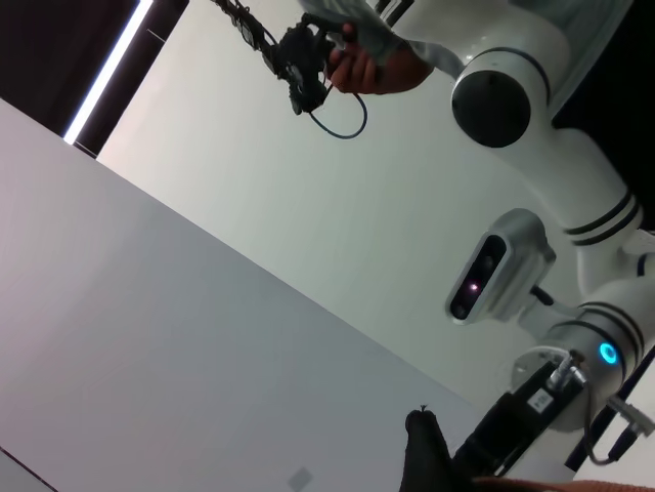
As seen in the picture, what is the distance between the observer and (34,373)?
2.878ft

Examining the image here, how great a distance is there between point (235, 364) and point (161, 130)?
7.103ft

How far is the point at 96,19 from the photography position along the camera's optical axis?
333.3 cm

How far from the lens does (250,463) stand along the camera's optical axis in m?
0.822

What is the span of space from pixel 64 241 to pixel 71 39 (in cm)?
281.6

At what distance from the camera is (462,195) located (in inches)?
84.75

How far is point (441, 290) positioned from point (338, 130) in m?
0.720

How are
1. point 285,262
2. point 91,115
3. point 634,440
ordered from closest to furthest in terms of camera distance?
point 634,440, point 285,262, point 91,115

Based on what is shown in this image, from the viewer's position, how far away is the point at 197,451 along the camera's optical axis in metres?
0.834

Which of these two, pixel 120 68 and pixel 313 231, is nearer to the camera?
pixel 313 231

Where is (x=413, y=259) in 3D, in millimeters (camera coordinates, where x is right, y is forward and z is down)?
(331, 2212, 38)

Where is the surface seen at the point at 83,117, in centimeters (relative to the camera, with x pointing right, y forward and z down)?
(-130.4, 345.8, -72.4)

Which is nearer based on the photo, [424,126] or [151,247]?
[151,247]

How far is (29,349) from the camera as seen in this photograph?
2.894 ft

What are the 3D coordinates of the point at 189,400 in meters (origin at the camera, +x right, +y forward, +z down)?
(-0.176, 0.846, 0.204)

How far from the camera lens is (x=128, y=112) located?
2896 mm

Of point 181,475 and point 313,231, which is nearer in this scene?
point 181,475

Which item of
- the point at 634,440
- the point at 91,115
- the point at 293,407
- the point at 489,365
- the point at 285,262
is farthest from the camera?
the point at 91,115

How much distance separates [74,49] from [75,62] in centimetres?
6.9

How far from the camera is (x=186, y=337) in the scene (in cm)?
85.8

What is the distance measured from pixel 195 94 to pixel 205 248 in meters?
2.014

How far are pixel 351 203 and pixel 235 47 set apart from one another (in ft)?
2.951

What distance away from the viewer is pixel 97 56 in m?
3.462
